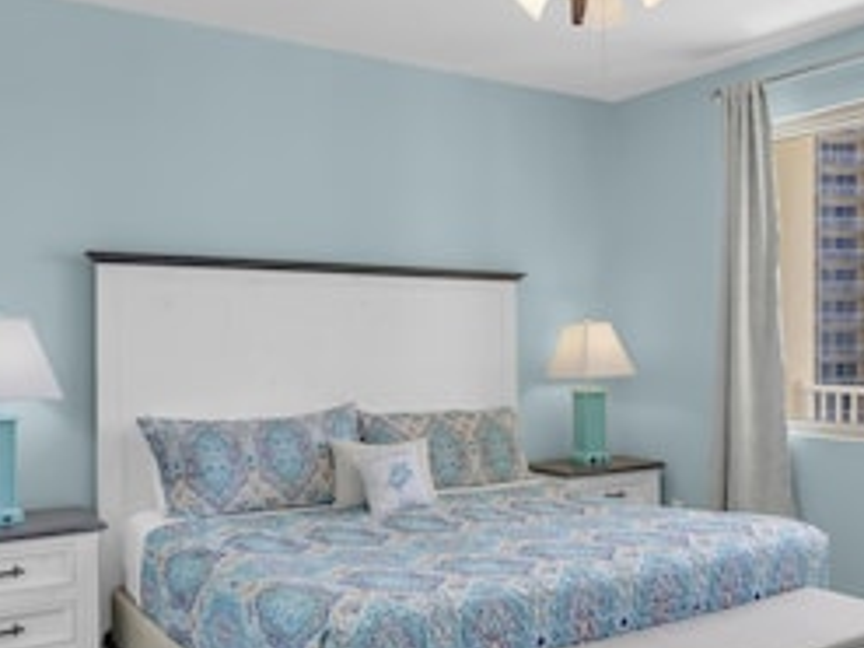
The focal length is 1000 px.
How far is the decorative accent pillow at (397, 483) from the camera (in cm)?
381.6
